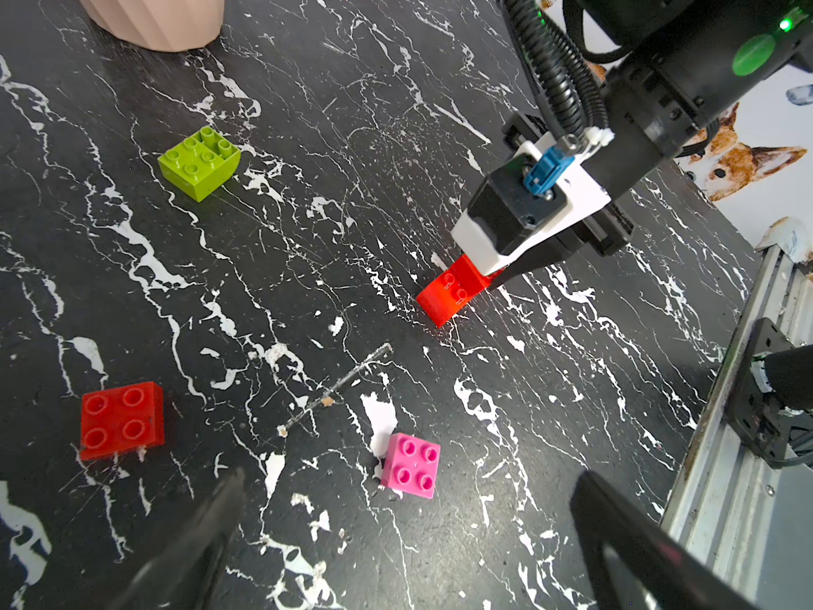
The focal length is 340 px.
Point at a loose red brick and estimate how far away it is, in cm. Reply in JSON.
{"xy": [121, 419], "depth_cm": 18.4}
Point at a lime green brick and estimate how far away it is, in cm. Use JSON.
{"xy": [197, 162], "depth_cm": 25.4}
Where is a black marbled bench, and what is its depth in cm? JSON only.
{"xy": [515, 423], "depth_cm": 28.4}
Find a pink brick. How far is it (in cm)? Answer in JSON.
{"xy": [410, 464], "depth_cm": 22.4}
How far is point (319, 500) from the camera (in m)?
0.217
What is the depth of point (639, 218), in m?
0.466
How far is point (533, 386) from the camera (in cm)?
30.4
